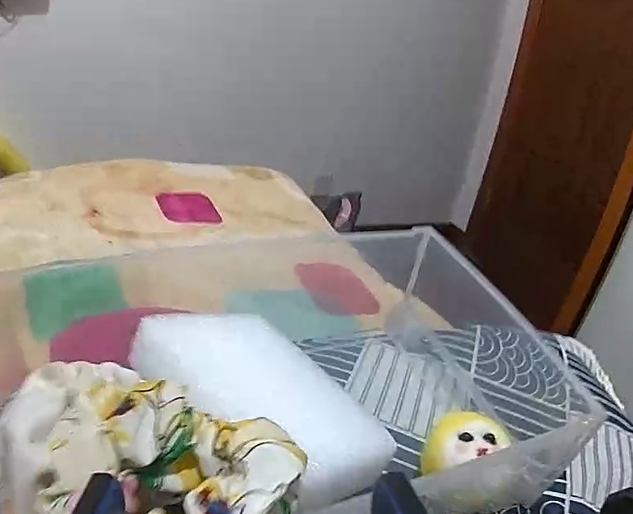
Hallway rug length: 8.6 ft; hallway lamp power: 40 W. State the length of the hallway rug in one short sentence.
The hallway rug is 8.6 ft long.
Estimate how far from the lens the wooden door at pixel <590, 78> is. Answer in centimeters.
172.9
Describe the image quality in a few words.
Slightly soft and grainy, dim indoor light
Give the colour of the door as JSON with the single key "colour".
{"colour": "brown"}
distance the floral cloth at pixel <162, 474> and the white foam block at pixel <259, 402>
Answer in centimeters.
7.0
Compute the depth of the white foam block at pixel <259, 402> in camera coordinates. Answer in centimeters.
19.8
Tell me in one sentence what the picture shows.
A clear plastic bin holding a white block, a crumpled patterned cloth and a yellow ball with a face sits in a bedroom, with a colourful blanket behind it and a brown door to the right.
Say the depth of the floral cloth at pixel <162, 474>. Answer in centimeters.
13.2
